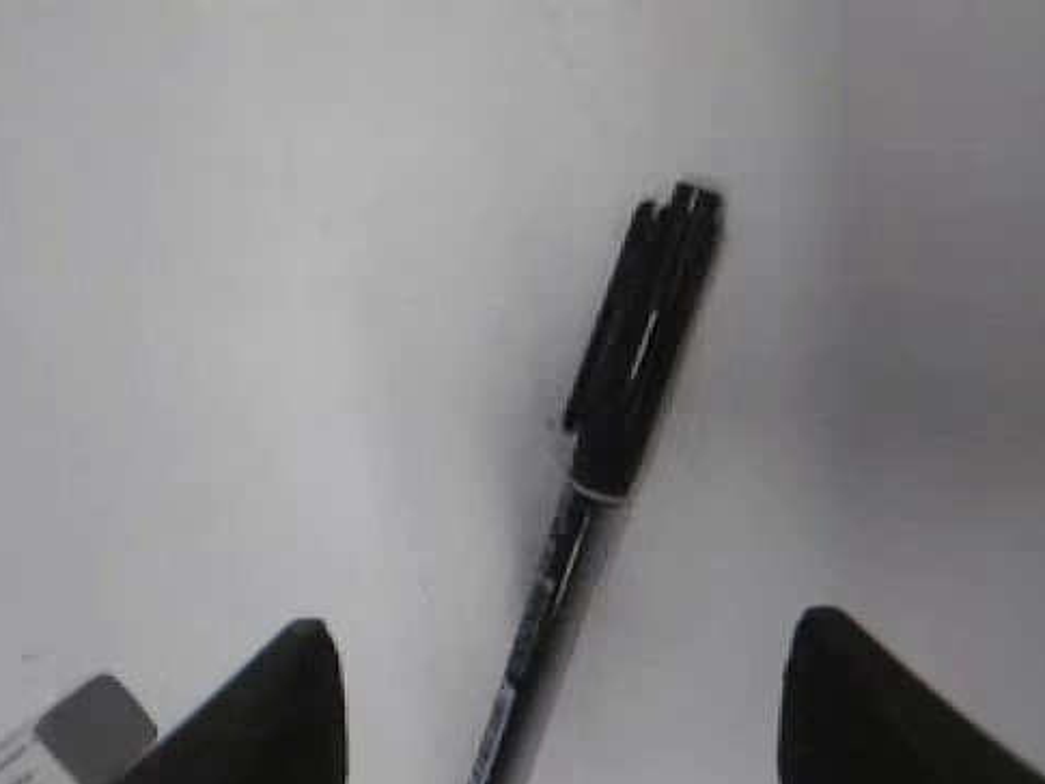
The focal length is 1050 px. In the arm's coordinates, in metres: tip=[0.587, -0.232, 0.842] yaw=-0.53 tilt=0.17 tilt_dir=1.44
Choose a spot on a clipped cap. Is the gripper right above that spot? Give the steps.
Clipped cap: at (634, 388)
Where the gripper would land: (583, 548)
Error right in the image ≈ 0.008 m
Error up in the image ≈ 0.027 m
Image right, in the arm's axes = (cos(yaw), sin(yaw)) = (cos(-0.53), sin(-0.53)) = (0.863, -0.506)
Image up, in the arm's axes = (-sin(yaw), cos(yaw)) = (0.506, 0.863)
Move = error right · image right + error up · image up = 0.008 · (0.863, -0.506) + 0.027 · (0.506, 0.863) = (0.021, 0.019) m
Goal = tip + move = (0.587, -0.232) + (0.021, 0.019) = (0.608, -0.213) m
Distance to move = √(0.021² + 0.019²) = 0.028 m
Lined up (within 0.02 m)? 0.028 ≥ 0.02, so no
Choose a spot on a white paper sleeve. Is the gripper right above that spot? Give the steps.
White paper sleeve: at (16, 780)
Where the gripper would land: (583, 548)
Error right in the image ≈ -0.095 m
Error up in the image ≈ -0.041 m
Image right, in the arm's axes = (cos(yaw), sin(yaw)) = (cos(-0.53), sin(-0.53)) = (0.863, -0.506)
Image up, in the arm's axes = (-sin(yaw), cos(yaw)) = (0.506, 0.863)
Move = error right · image right + error up · image up = -0.095 · (0.863, -0.506) + (-0.041) · (0.506, 0.863) = (-0.103, 0.013) m
Goal = tip + move = (0.587, -0.232) + (-0.103, 0.013) = (0.484, -0.219) m
Distance to move = √((-0.103)² + 0.013²) = 0.104 m
Lined up (within 0.02 m)? 0.104 ≥ 0.02, so no
